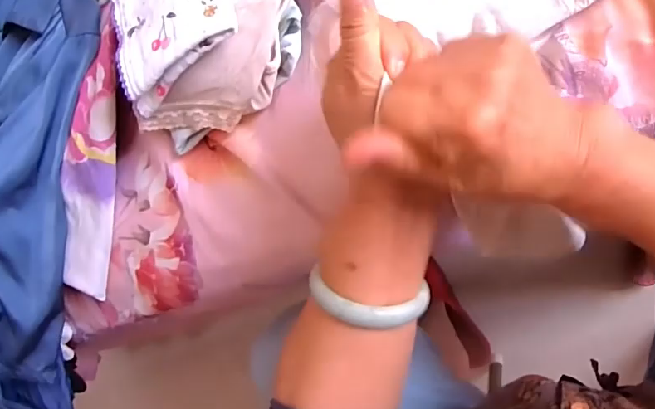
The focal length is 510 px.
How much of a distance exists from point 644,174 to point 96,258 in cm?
46.6

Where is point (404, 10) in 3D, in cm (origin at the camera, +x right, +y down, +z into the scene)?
(5.2, -13.8, 34.3)

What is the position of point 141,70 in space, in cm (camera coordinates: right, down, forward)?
(-14.3, -9.2, 35.3)

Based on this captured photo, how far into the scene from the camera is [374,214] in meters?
0.286

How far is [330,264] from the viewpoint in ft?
1.034

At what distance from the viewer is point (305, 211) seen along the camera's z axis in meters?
0.381

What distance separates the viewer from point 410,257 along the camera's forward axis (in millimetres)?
307

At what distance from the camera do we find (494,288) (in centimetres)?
81.0

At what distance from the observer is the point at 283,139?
1.261 feet

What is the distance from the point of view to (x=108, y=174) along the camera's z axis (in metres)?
0.444

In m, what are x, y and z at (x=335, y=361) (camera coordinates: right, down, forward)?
(0.001, 0.099, 0.314)

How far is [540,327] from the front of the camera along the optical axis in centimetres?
79.5

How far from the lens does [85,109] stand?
43.4 cm
